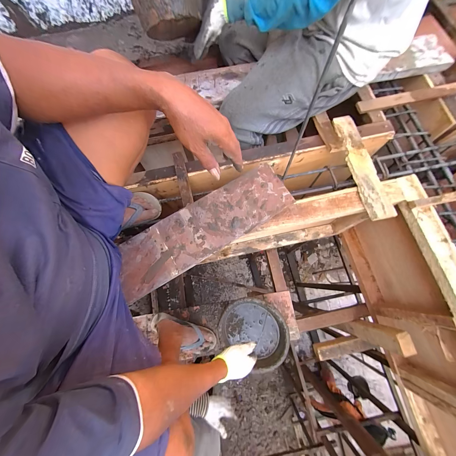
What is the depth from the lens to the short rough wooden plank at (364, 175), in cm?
61.0
